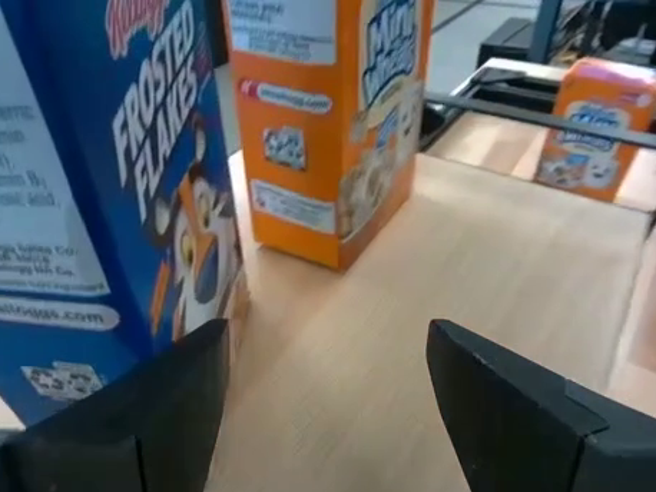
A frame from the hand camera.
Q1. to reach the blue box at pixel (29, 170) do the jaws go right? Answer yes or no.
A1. no

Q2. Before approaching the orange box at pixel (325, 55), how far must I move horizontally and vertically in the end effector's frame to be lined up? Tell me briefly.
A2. Move 0.1 cm to the left and 6.5 cm up.

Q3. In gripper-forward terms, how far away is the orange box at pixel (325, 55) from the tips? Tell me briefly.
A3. Roughly 4.2 cm ahead of the tips.

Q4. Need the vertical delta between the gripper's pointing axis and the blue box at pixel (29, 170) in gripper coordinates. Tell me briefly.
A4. 4.6 cm up.

